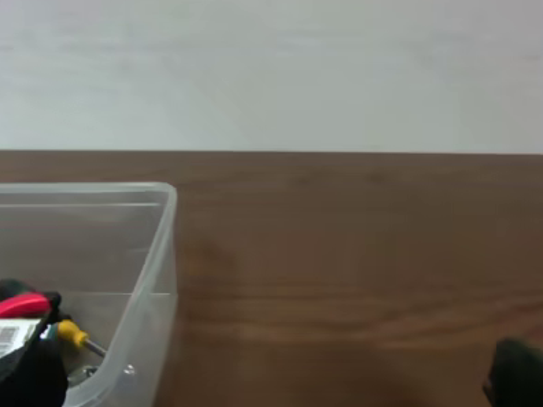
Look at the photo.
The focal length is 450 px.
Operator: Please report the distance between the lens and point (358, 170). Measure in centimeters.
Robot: 56.8 cm, roughly.
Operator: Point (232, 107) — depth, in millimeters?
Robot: The depth is 592 mm.
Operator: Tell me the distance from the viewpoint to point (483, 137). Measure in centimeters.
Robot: 59.4 cm, roughly.
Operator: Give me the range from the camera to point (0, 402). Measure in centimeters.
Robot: Estimated at 7.5 cm.
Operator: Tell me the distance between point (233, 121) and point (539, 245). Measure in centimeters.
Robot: 38.7 cm or so.
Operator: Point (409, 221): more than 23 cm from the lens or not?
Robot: Yes.
